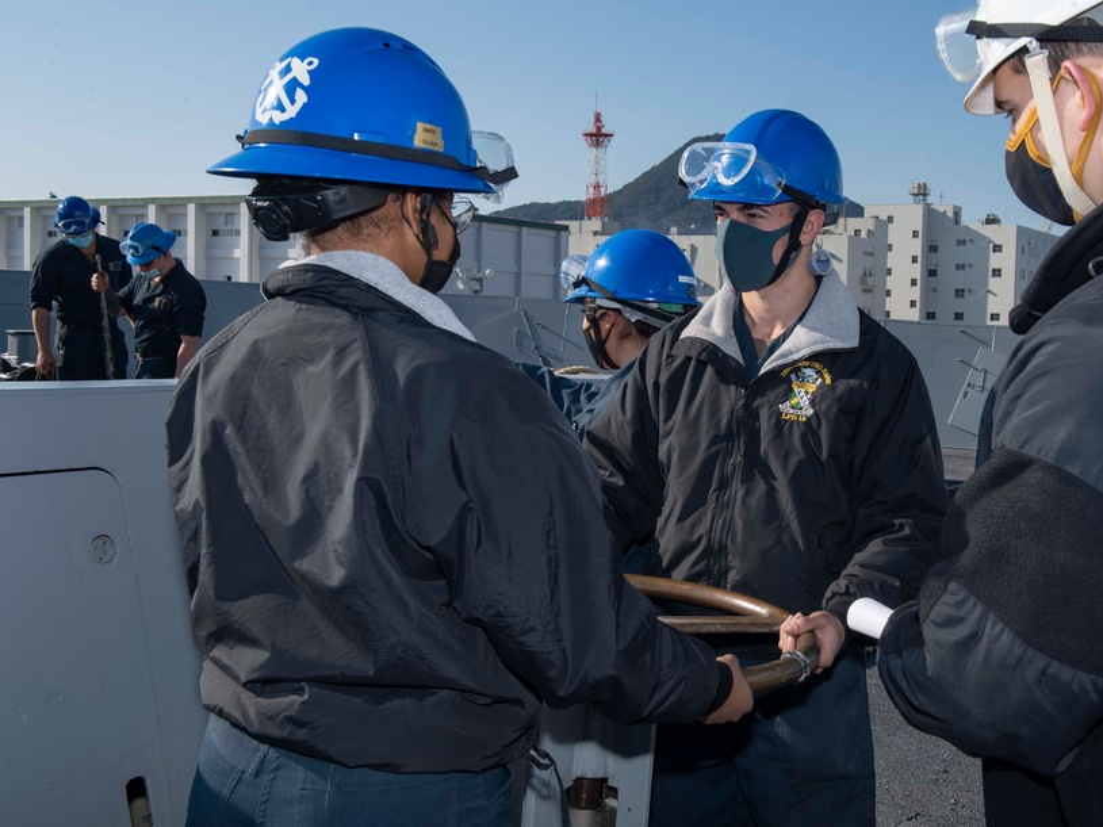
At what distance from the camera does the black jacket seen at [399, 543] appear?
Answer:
167.8 cm.
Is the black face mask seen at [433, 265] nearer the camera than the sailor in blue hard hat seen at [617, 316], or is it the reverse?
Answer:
The black face mask.
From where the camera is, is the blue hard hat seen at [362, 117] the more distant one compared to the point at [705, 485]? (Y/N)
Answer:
N.
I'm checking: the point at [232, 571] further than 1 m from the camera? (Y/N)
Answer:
Y.
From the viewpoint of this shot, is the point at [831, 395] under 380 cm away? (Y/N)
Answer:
Y.
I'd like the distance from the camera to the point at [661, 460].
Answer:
241.2 cm.
